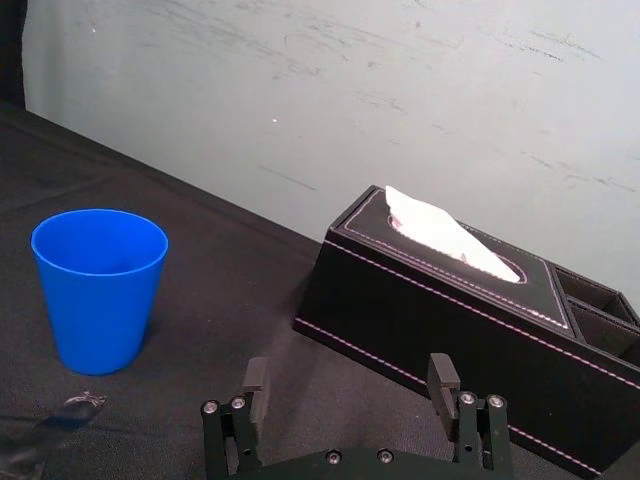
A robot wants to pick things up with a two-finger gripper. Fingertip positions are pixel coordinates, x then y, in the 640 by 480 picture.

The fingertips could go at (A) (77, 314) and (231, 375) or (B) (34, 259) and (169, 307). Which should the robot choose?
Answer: B

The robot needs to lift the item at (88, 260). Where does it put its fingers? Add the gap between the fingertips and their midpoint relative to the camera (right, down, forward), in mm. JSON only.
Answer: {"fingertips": [[9, 282], [181, 281]], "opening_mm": 84, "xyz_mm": [-124, 20, 221]}

